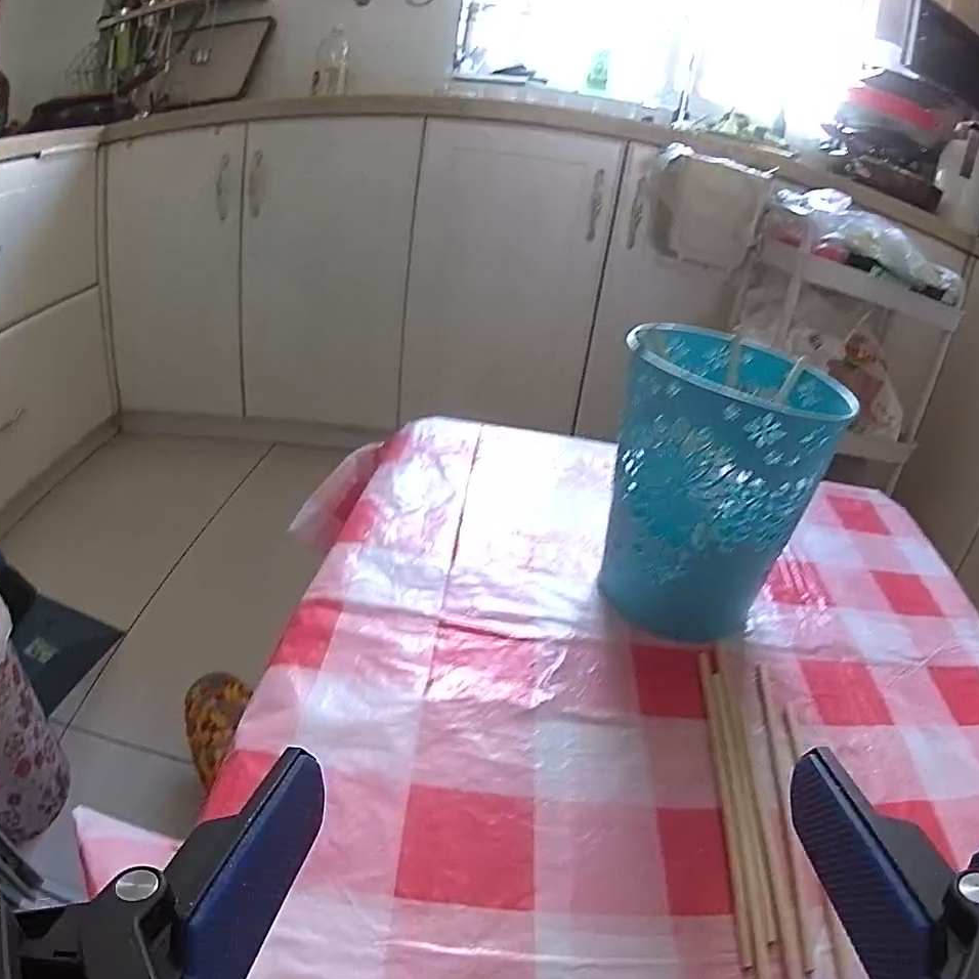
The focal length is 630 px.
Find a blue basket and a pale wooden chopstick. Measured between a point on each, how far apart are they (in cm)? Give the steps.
Blue basket: at (720, 469), depth ≈ 29.9 cm
Pale wooden chopstick: at (794, 737), depth ≈ 32.2 cm
Offset across the image ≈ 15.0 cm
Depth offset = 32.2 - 29.9 = 2.3 cm
Straight-line distance = √(offset across the image² + depth offset²) = √(15.0² + 2.3²) = 15.2 cm
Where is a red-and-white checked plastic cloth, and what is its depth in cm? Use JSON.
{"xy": [498, 964], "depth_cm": 20.1}
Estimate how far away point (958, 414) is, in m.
1.051
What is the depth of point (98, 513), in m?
1.046
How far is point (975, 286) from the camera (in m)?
0.968
